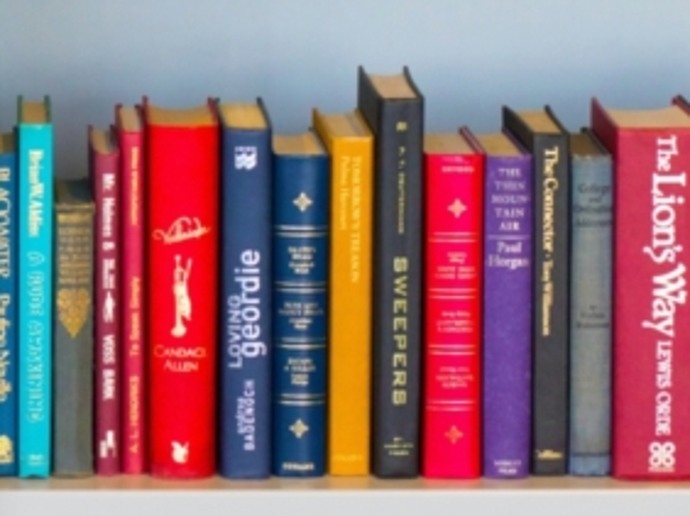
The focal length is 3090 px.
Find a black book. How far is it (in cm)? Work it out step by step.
Location: (395, 270)
Edges: (395, 79), (400, 475)
Span in the image = √((400 - 395)² + (475 - 79)²) = 396 px
Real span ≈ 23.4 cm
Distance = focal length × real span / span in the image = 3090 × 23.4 / 396 = 182.6 cm
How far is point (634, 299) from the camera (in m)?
1.821
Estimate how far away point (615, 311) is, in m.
1.828
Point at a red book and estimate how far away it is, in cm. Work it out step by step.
Location: (656, 289)
Edges: (656, 113), (661, 475)
Span in the image = √((661 - 656)² + (475 - 113)²) = 362 px
Real span ≈ 21.3 cm
Distance = focal length × real span / span in the image = 3090 × 21.3 / 362 = 181.8 cm
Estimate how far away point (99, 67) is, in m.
2.041
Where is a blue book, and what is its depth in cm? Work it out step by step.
Location: (35, 284)
Edges: (35, 103), (35, 475)
Span in the image = 475 - 103 = 372 px
Real span ≈ 22.0 cm
Distance = focal length × real span / span in the image = 3090 × 22.0 / 372 = 182.7 cm
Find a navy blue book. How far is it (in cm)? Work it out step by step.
Location: (243, 297)
Edges: (243, 478), (248, 106)
Span in the image = √((248 - 243)² + (478 - 106)²) = 372 px
Real span ≈ 22.1 cm
Distance = focal length × real span / span in the image = 3090 × 22.1 / 372 = 183.6 cm
